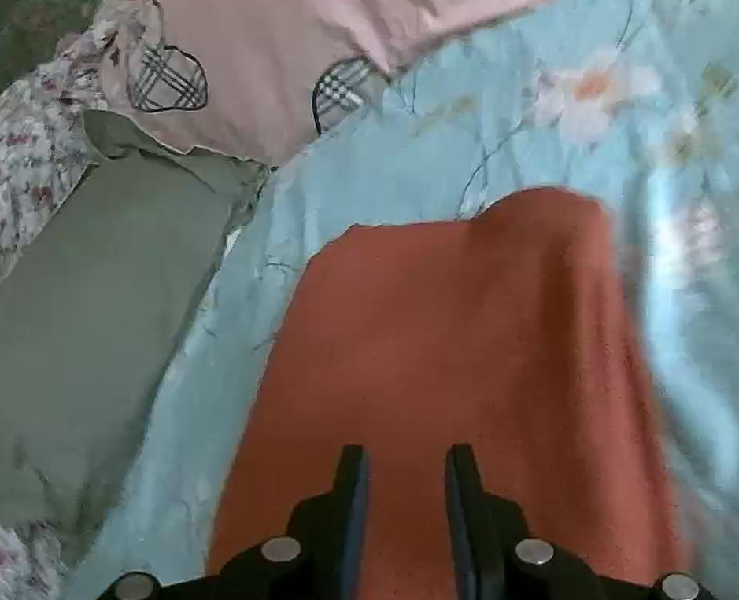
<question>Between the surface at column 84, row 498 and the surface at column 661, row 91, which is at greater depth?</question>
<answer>Comparing the surface at column 661, row 91 and the surface at column 84, row 498, the more distant object is the surface at column 84, row 498.</answer>
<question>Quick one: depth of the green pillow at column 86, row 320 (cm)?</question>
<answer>The camera is separated from the green pillow at column 86, row 320 by 55.5 cm.</answer>
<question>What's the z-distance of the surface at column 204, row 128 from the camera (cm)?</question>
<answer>The surface at column 204, row 128 lies at roughly 69.0 cm from the camera.</answer>
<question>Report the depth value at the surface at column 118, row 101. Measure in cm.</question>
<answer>The picture puts the surface at column 118, row 101 at a depth of 69.5 cm.</answer>
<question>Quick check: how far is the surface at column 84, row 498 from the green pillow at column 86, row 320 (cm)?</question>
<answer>Straight-line distance, the surface at column 84, row 498 to the green pillow at column 86, row 320: 22.7 cm.</answer>
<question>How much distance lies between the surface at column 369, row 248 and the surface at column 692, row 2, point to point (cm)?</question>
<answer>The estimated distance from the surface at column 692, row 2 to the surface at column 369, row 248 is 32.5 cm.</answer>
